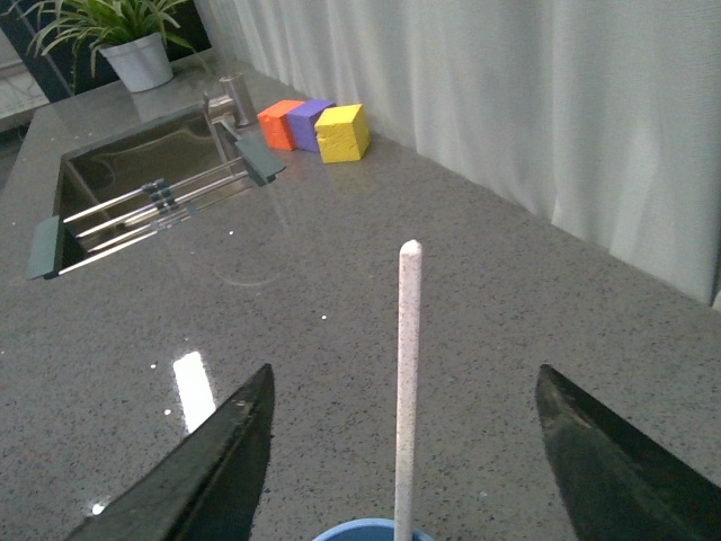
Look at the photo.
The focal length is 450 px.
How far away does the point at <343, 65> sit from the point where this was shot? Tell me briefly.
Answer:
Close to 72 cm.
How much farther away does the point at <474, 165> sit than the point at <522, 398>? Tell me briefly.
Answer:
Around 22 cm deeper.
Is the point at <513, 496> in front of the point at <242, 495>, as seen from the camera? True or false?
Answer:
false
How far does the point at <513, 496> sit from the point at <153, 497>? Tell me briefly.
Answer:
Approximately 26 cm.
